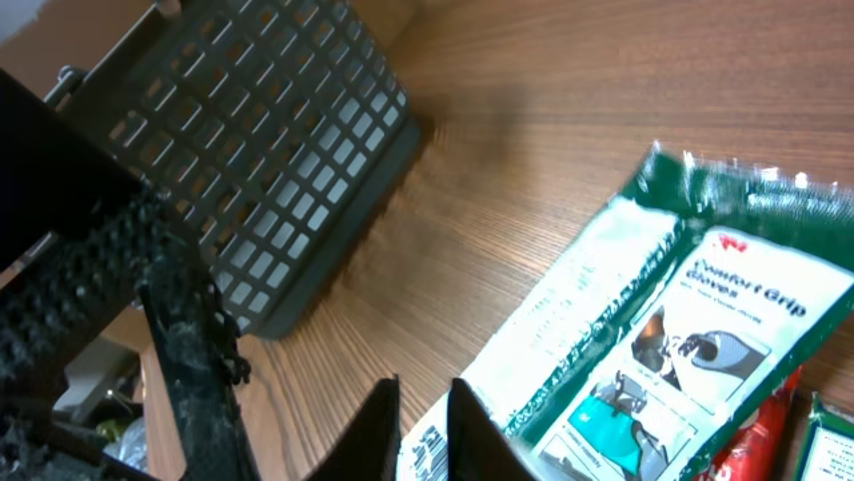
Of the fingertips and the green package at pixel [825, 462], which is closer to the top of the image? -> The fingertips are closer to the top edge than the green package at pixel [825, 462].
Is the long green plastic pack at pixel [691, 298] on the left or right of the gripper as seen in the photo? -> Confirmed: right.
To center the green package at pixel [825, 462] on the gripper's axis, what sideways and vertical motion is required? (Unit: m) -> In gripper coordinates, pointing the fingers straight at the green package at pixel [825, 462] calls for a shift of 0.144 meters to the right and 0.066 meters down.
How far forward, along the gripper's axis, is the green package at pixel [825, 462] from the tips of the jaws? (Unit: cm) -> Around 3.6 centimeters forward.
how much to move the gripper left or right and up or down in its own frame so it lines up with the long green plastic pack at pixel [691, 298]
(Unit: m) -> It's 0.137 meters to the right and 0.048 meters down.
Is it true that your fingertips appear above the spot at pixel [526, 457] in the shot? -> Yes.
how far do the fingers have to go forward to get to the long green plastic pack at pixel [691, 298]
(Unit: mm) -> Close to 117 millimeters.
